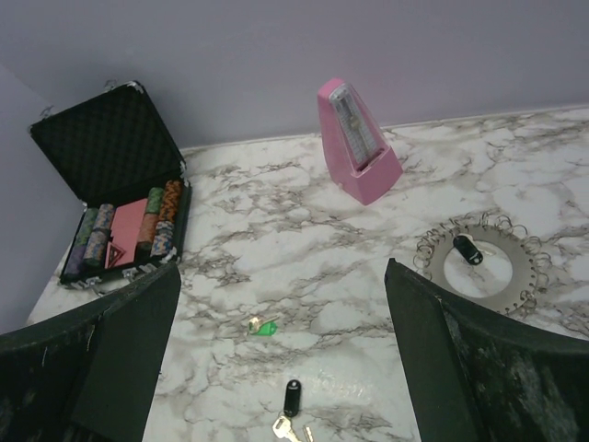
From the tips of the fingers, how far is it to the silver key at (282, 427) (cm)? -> 42 cm
